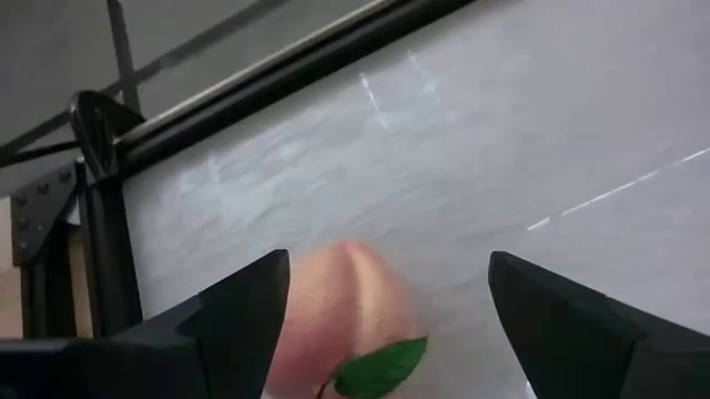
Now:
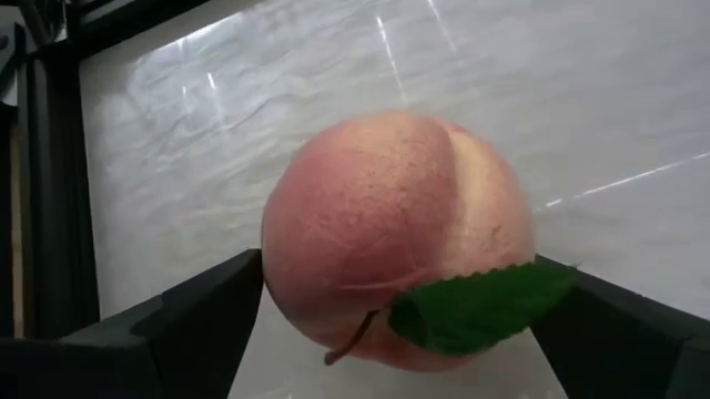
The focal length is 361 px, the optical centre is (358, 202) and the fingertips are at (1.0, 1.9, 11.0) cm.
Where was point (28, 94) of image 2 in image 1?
[88, 215]
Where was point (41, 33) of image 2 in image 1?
[97, 168]
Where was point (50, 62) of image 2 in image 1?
[103, 189]
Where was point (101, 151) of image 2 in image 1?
[145, 254]
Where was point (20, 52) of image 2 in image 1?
[81, 183]
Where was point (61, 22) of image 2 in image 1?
[112, 159]
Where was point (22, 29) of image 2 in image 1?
[82, 165]
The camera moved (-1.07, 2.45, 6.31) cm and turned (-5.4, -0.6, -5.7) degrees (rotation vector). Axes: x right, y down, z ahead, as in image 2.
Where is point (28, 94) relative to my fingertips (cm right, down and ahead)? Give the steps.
Same point in image 1: (88, 215)
Lens distortion: small
Corrected for the turn = (88, 215) rotated by (5.4, 0.6, 5.7) degrees = (94, 154)
Parallax in x = 94 − 28 = 66 px
Pixels from centre = 94 − 358 = -264 px
Depth = (focal length × move right − pixels from centre × move ahead) / parallax = (361 × (-1.07) − (-264) × 6.31) / 66 = (-386.27 − (-1665.84)) / 66 = 1279.57 / 66 = 19.4 cm
Right of the camera ≈ -18.0 cm
Down from the camera ≈ -5.9 cm
From the fingertips = (right, down, depth) − fingertips = (-18.0, -5.9, 19.4) − (1.0, 1.9, 11.0) = (-19.0, -7.8, 8.4) cm
If I closed now, would that point be between the fingertips? no
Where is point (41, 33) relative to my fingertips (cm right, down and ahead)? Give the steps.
Same point in image 1: (97, 168)
Lens distortion: small
Corrected for the turn = (97, 168) rotated by (5.4, 0.6, 5.7) degrees = (105, 108)
Parallax in y = 108 − 33 = 75 px
Pixels from centre = 108 − 202 = -94 px
Depth = (focal length × move down − pixels from centre × move ahead) / parallax = (361 × 2.45 − (-94) × 6.31) / 75 = (884.45 − (-593.14)) / 75 = 1477.59 / 75 = 19.7 cm
Right of the camera ≈ -17.5 cm
Down from the camera ≈ -9.4 cm
From the fingertips = (right, down, depth) − fingertips = (-17.5, -9.4, 19.7) − (1.0, 1.9, 11.0) = (-18.5, -11.3, 8.7) cm
If I closed now, would that point be between the fingertips? no
